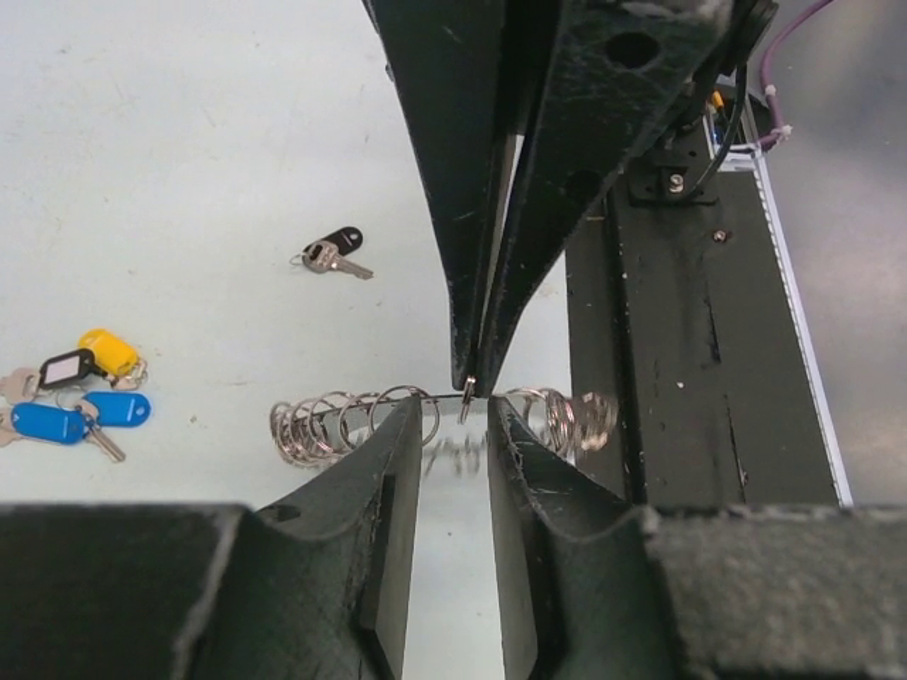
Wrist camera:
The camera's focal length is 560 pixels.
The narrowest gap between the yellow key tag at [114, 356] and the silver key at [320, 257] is 12.7cm.
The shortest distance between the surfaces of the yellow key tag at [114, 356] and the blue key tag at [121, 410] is 1.3cm.
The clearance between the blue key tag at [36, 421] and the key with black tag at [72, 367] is 1.5cm.
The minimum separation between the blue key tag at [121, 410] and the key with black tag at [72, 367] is 0.9cm.
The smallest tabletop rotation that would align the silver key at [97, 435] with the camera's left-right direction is 51°.
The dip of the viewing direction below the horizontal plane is 63°.
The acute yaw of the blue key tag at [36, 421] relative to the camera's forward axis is 78°.
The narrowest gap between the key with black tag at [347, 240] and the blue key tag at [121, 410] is 13.5cm.
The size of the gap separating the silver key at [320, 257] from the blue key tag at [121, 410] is 13.9cm.
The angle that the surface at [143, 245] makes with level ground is 0°.
